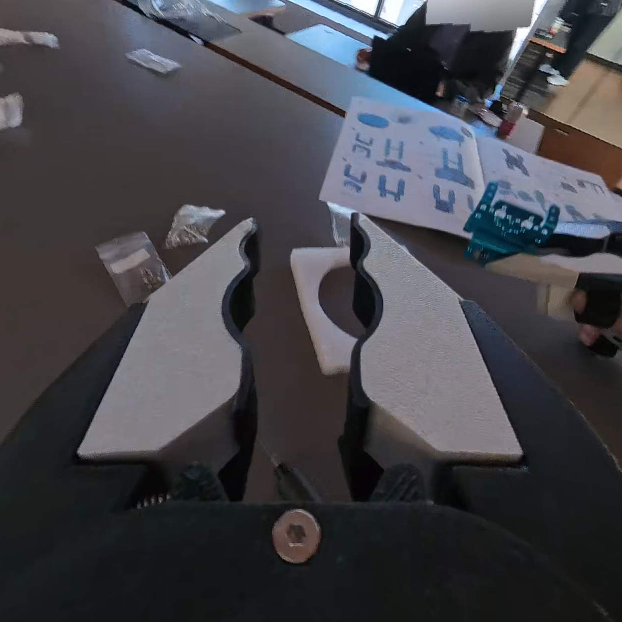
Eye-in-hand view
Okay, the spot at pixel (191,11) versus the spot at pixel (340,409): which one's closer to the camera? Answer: spot at pixel (340,409)
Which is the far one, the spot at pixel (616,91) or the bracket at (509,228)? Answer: spot at pixel (616,91)
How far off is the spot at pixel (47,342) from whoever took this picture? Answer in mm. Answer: 268
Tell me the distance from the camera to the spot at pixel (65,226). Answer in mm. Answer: 324
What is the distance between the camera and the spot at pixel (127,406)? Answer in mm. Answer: 74
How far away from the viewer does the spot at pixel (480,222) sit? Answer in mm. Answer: 327
